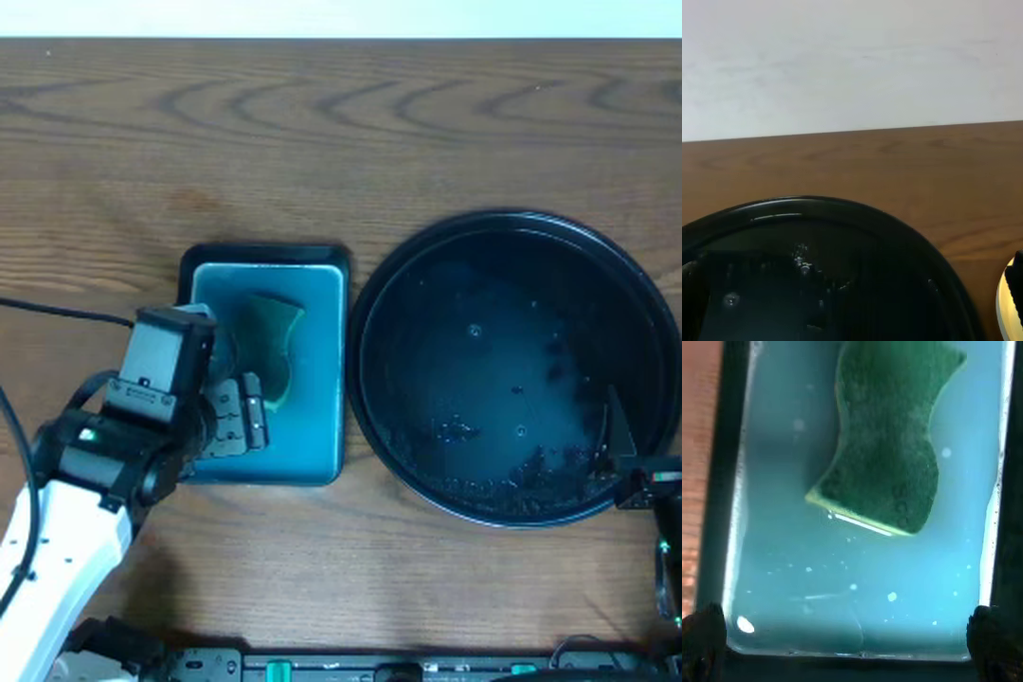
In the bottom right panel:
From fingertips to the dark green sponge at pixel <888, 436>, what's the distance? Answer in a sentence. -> The dark green sponge at pixel <888, 436> sits 4.5 inches from the gripper's fingertips.
